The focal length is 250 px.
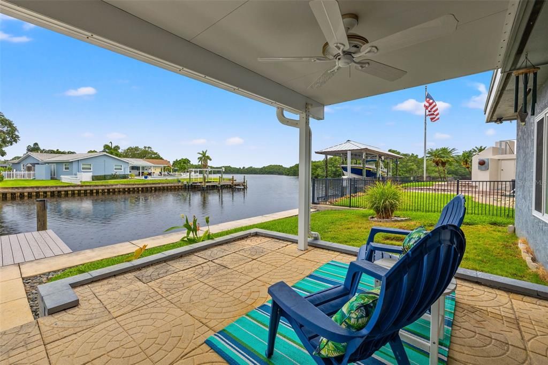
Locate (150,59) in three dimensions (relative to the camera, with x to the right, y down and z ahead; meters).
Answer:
(-1.09, -1.09, 2.19)

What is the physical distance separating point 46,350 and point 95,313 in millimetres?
428

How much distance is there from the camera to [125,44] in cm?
195

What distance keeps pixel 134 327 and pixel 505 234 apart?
6492mm

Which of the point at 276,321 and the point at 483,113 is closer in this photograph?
the point at 276,321

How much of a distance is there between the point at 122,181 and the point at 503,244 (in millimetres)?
32428

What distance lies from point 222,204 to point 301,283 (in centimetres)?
1982

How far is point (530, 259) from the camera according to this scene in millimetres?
3369

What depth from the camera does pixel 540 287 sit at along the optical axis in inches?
94.9

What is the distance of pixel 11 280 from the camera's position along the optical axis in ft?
11.5

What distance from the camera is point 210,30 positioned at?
7.13 feet

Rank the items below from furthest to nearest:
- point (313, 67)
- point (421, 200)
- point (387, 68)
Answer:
point (421, 200) → point (313, 67) → point (387, 68)

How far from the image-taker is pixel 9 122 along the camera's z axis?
6195mm

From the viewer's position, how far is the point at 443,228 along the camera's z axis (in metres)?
1.11

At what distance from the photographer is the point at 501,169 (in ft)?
46.4

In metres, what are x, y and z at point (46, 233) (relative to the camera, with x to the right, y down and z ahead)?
(-6.33, 1.42, 6.91)

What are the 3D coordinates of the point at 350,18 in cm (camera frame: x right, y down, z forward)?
(60, -129, 195)

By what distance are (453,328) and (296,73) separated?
2.94 m

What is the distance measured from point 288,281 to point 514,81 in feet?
11.7

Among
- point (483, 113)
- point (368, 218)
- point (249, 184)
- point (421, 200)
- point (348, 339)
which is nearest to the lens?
point (348, 339)

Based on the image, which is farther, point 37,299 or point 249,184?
point 249,184

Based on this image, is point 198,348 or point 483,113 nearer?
point 198,348

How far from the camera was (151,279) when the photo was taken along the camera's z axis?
2850 mm
